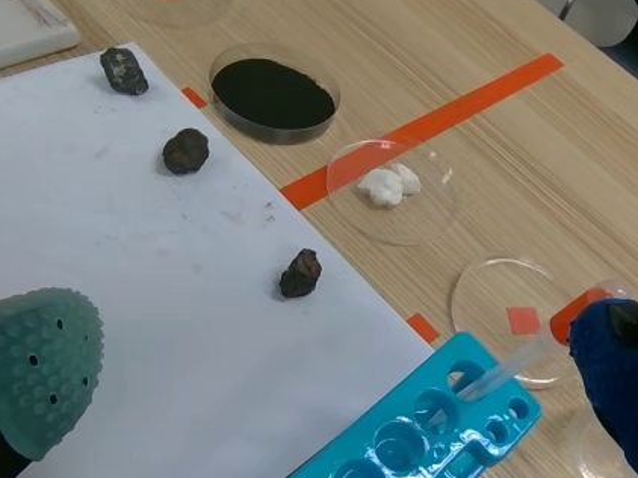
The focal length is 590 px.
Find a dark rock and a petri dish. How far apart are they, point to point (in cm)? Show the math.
Dark rock: pixel (188, 148), depth ≈ 34.9 cm
Petri dish: pixel (419, 220), depth ≈ 39.6 cm
Offset across the image ≈ 14.3 cm
Depth offset = 39.6 - 34.9 = 4.7 cm
Straight-line distance = sqrt(offset across the image^2 + depth offset^2) = sqrt(14.3^2 + 4.7^2) = 15.1 cm
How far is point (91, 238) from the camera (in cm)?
31.9
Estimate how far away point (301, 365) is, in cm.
31.6
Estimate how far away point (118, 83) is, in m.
0.370
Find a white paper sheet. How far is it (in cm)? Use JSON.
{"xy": [37, 185], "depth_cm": 32.6}
